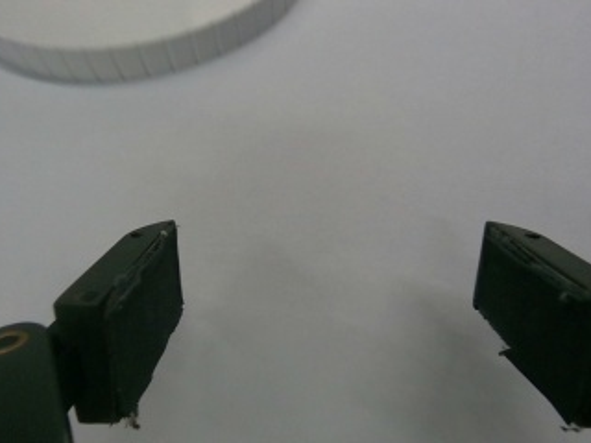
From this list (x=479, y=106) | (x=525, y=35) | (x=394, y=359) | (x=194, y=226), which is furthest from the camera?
(x=525, y=35)

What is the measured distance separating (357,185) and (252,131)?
4.6 centimetres

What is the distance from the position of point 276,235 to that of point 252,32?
0.332ft

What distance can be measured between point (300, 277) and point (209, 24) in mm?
113

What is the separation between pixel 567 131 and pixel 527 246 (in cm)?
9.8

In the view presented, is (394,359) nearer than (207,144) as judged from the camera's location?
Yes

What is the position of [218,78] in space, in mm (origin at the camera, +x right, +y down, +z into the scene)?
(-33, -61, 170)

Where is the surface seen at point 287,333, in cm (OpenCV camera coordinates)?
(-0.2, 3.2, 11.6)

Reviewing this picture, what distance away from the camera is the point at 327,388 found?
0.11 metres

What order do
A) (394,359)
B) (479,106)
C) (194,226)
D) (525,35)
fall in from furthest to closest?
(525,35) → (479,106) → (194,226) → (394,359)

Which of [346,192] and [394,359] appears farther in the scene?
[346,192]

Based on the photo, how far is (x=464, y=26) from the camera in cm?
18.4

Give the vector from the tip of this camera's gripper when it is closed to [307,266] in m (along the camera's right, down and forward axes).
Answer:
(-0.004, 0.008, 0.013)

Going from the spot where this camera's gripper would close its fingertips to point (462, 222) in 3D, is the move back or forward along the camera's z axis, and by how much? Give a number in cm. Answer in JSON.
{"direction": "forward", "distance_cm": 2.0}

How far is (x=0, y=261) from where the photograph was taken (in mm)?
130

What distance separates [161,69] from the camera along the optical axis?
168 mm

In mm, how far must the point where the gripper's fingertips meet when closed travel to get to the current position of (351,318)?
24

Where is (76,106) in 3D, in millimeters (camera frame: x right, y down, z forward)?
(-91, -48, 165)

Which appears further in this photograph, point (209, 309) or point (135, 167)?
point (135, 167)

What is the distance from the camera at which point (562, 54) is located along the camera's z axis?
0.17m

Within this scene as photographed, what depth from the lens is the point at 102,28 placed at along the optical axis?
0.17 meters

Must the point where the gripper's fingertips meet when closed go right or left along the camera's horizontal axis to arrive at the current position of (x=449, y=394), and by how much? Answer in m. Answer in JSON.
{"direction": "right", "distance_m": 0.033}

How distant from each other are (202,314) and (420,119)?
0.355ft

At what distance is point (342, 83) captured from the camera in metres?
0.17

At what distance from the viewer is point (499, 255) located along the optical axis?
0.272ft

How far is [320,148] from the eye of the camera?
15.0cm

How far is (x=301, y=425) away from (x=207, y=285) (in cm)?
4.8
